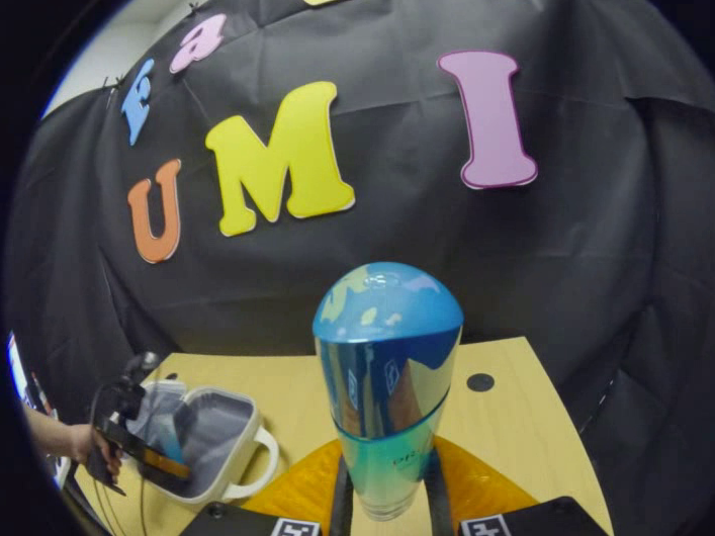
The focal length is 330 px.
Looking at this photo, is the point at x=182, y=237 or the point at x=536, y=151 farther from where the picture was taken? The point at x=182, y=237.
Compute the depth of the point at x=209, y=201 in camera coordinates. 82.5 centimeters.
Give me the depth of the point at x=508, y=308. 74.9 centimeters.
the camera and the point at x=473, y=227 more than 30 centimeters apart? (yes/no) Yes.
